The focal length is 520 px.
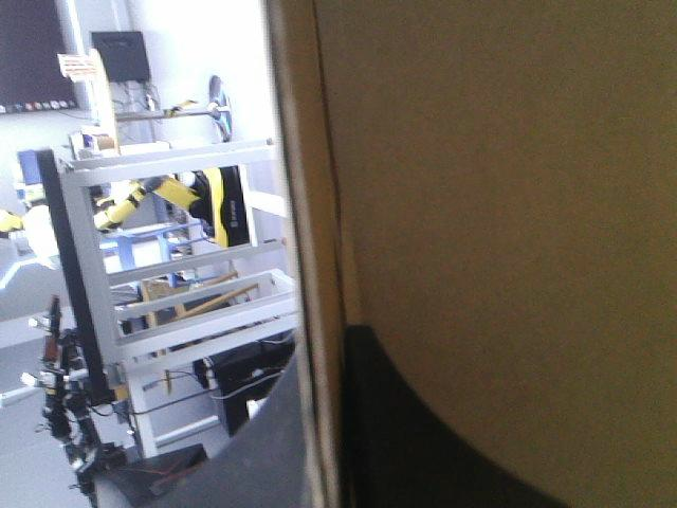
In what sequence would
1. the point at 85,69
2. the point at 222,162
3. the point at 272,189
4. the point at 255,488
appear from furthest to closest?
the point at 85,69 > the point at 272,189 > the point at 222,162 > the point at 255,488

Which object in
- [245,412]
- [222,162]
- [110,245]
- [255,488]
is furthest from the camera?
[110,245]

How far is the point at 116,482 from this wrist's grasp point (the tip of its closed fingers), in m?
1.792

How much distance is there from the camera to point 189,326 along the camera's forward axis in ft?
5.892

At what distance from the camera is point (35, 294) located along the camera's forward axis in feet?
15.323

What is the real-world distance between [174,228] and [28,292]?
4.773 feet

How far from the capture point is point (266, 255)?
3283 millimetres

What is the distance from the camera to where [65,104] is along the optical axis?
4.633 m

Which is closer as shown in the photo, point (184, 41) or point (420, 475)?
point (420, 475)

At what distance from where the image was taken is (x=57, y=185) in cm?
145.7

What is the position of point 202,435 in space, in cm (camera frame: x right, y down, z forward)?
(-56.6, 89.3, 226.5)

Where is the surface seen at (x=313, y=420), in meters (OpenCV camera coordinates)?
(-0.003, 0.030, 0.081)

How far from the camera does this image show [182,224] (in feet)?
14.609

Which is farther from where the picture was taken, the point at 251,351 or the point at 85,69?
the point at 85,69

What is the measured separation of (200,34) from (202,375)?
7.985 feet

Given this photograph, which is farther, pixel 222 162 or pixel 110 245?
pixel 110 245

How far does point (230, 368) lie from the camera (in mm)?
2240

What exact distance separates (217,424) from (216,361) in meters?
0.282

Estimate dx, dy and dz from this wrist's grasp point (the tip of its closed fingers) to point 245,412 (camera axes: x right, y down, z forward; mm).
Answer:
(-367, 731, 2053)

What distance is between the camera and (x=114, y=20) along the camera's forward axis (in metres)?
4.753

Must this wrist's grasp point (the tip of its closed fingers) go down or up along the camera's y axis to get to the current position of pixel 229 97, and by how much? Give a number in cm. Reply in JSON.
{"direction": "up", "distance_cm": 90.7}

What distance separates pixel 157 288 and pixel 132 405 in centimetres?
194.5

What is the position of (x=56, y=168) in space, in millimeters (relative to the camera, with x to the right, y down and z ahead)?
(-761, -162, 1447)

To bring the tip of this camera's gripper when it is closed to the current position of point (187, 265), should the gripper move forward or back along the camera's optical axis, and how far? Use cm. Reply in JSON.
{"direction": "forward", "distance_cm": 250.1}

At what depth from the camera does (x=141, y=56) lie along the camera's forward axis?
15.766 feet

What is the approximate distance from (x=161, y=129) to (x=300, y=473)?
4934 millimetres

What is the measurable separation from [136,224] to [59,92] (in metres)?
1.323
